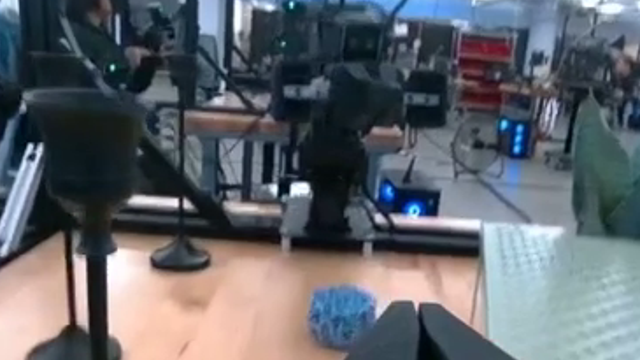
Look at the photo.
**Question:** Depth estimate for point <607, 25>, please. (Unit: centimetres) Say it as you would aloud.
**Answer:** four hundred ninety-eight centimetres

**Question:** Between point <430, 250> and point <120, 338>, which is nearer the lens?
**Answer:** point <120, 338>

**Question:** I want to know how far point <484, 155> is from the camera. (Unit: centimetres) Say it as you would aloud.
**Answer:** five hundred sixty-two centimetres

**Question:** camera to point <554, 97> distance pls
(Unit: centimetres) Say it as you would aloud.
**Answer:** five hundred twenty-three centimetres

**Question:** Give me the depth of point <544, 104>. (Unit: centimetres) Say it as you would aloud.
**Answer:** five hundred twenty-eight centimetres

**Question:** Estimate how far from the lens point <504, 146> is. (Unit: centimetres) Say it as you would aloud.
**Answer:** five hundred fifty-three centimetres

